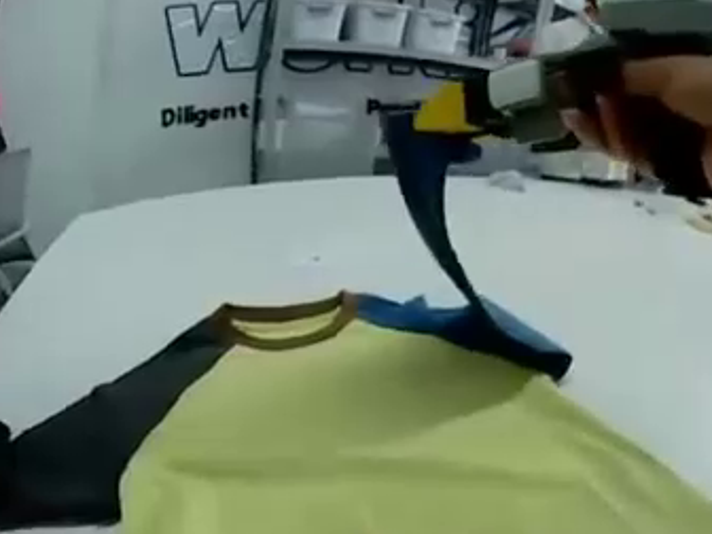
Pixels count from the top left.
Checking: how far is the spot at x=289, y=172 from my camera right now in cm?
Answer:
208.7cm
Checking: how far is the spot at x=518, y=354 from my camera right now in cm?
Answer:
36.9cm
Checking: how far is the spot at x=507, y=414 from my camera right now in cm?
Answer:
29.6cm
Checking: how far is the spot at x=424, y=310 from my camera right now in cm?
Answer:
44.6cm
Checking: how far is the spot at x=299, y=443 from my camera right now in cm?
Answer:
27.3cm
